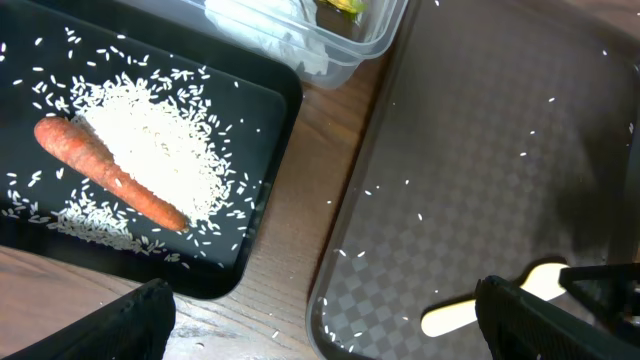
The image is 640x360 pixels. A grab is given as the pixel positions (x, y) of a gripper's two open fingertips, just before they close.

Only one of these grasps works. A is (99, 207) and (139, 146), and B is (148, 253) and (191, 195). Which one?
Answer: A

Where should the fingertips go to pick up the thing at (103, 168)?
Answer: [[100, 199], [135, 155]]

